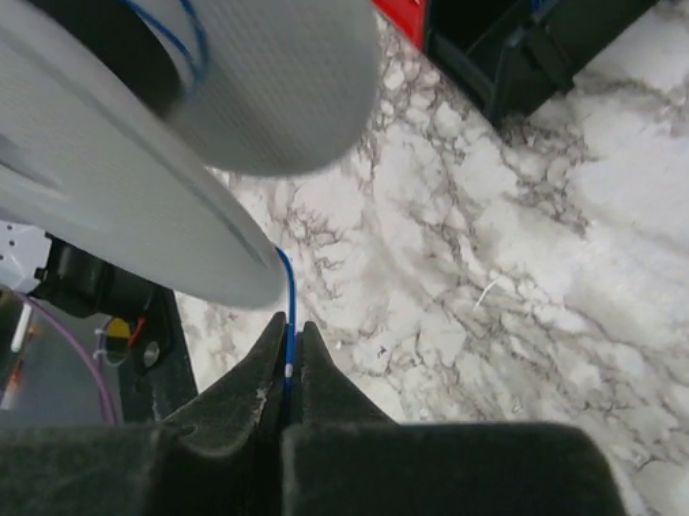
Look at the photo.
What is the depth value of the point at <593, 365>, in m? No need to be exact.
around 0.33 meters
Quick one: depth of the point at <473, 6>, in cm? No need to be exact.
around 44 centimeters
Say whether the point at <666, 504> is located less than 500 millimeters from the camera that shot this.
yep
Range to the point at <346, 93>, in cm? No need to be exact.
around 17 centimeters
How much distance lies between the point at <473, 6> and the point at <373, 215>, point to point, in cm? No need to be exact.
around 19 centimeters
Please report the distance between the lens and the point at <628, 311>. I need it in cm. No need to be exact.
around 32 centimeters
